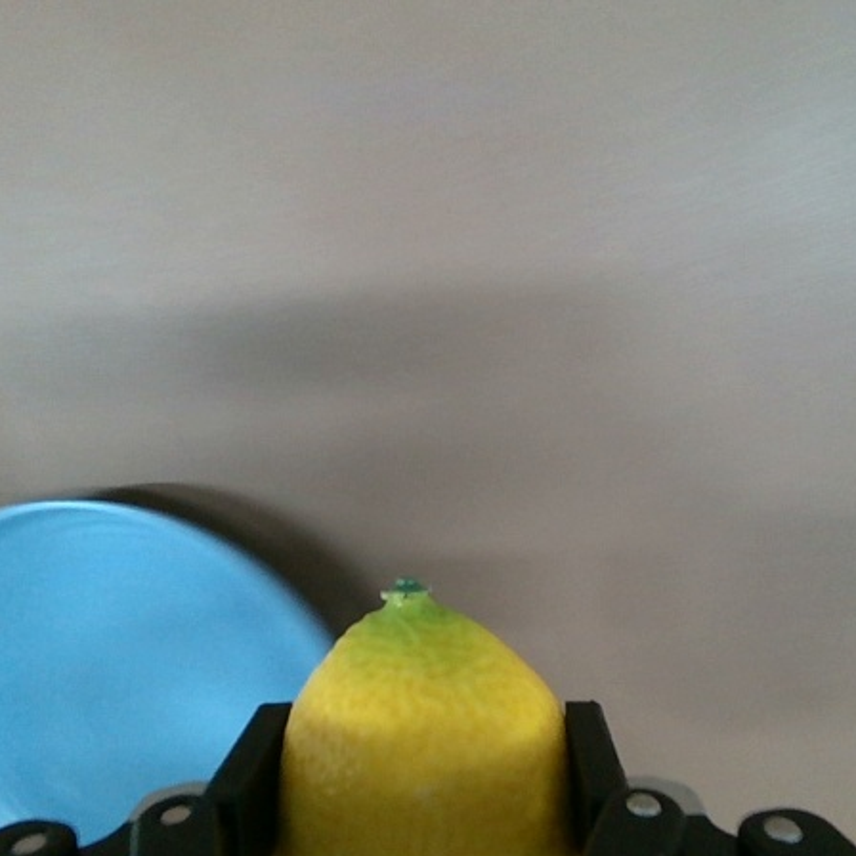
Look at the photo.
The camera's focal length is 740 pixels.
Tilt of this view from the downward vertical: 17°
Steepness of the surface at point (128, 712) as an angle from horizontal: 1°
